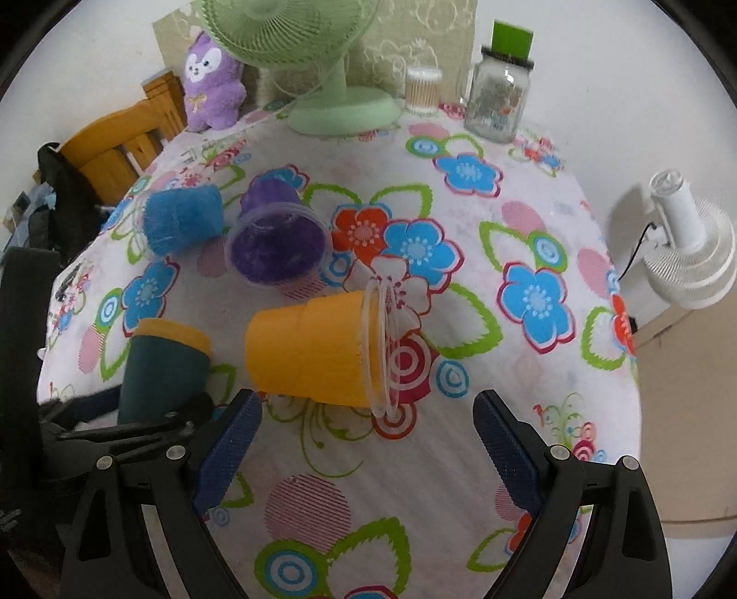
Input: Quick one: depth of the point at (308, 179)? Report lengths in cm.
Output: 28.5cm
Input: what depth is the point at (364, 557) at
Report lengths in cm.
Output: 13.5cm
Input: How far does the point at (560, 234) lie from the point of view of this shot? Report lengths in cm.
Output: 24.5cm
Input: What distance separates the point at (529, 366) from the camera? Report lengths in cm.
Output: 18.7cm
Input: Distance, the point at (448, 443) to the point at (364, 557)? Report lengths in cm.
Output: 9.8cm
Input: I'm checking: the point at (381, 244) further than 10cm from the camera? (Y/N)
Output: Y
